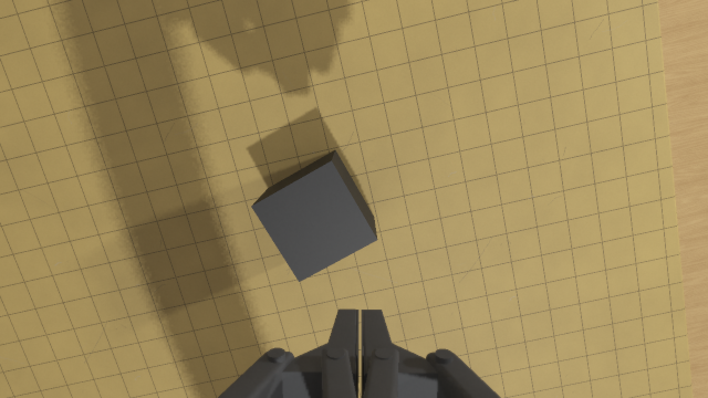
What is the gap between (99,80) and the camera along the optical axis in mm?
284

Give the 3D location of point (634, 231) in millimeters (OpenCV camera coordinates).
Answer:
(180, 21, 304)

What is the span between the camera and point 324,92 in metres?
0.285

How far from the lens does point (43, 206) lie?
30.2 cm

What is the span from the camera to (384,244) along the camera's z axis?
1.006 feet

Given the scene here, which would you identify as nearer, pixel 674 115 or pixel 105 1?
pixel 105 1

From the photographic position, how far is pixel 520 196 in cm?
29.9

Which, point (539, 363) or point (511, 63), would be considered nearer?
point (511, 63)

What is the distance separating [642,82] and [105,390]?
0.405 meters

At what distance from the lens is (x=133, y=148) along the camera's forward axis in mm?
293

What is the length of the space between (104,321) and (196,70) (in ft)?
0.589

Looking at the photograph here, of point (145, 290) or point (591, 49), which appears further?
point (145, 290)

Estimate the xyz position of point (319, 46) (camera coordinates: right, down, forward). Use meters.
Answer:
(-0.021, -0.090, 0.280)

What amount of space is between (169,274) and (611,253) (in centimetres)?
28.9

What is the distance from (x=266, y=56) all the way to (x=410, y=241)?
0.476 ft

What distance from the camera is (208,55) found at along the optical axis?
28.1cm

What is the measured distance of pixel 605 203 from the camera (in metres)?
0.300

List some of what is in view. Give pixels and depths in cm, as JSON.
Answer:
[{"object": "block", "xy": [316, 216], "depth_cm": 25.1}]
